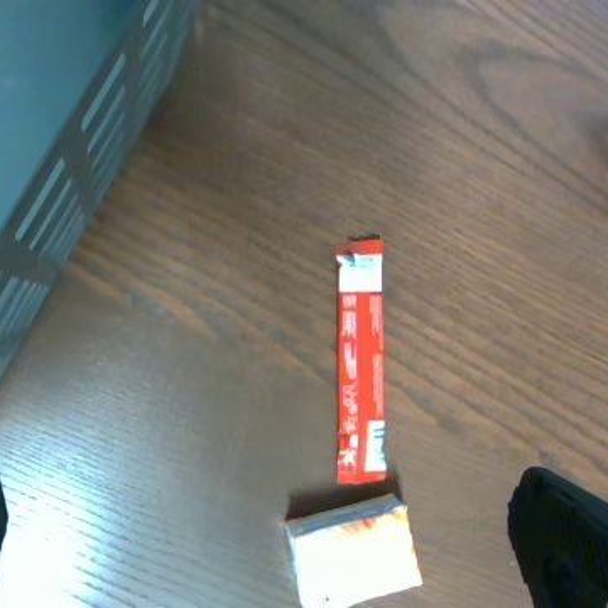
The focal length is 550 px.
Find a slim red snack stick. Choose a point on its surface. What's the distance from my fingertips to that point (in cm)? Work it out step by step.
Where the fingertips would meet: at (246, 498), depth ≈ 9.5 cm
Slim red snack stick: at (362, 461), depth ≈ 35.1 cm
Forward = object depth - fingertip depth = 35.1 - 9.5 = 25.6 cm
Right of the fingertips ≈ 7.1 cm
Down from the fingertips ≈ 6.7 cm
Straight-line distance = sqrt(forward^2 + right^2 + down^2) = sqrt(25.6^2 + 7.1^2 + 6.7^2) = 27.4 cm
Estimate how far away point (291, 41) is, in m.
0.367
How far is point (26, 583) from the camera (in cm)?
32.0
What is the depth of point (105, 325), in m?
0.336
